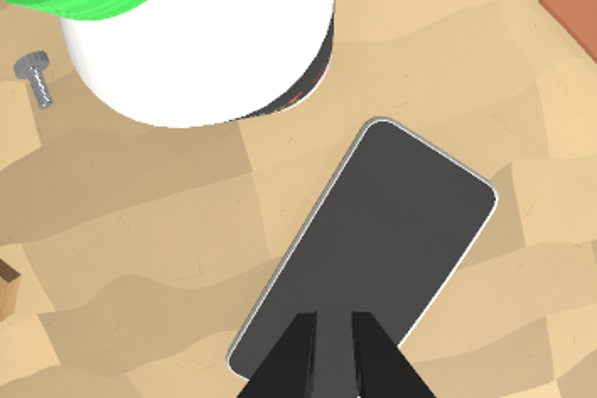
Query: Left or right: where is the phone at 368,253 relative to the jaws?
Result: The answer is right.
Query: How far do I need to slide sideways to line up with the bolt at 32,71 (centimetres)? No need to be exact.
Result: 15 centimetres to the left to line up with the bolt at 32,71.
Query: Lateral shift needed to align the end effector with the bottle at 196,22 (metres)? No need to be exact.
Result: Close to 0.02 metres to the left.
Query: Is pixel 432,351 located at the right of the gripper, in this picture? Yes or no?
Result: yes
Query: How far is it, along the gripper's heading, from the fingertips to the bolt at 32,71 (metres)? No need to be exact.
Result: 0.06 metres in the pointing direction.
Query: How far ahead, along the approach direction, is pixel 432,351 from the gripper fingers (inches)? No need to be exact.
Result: 3 inches or so.
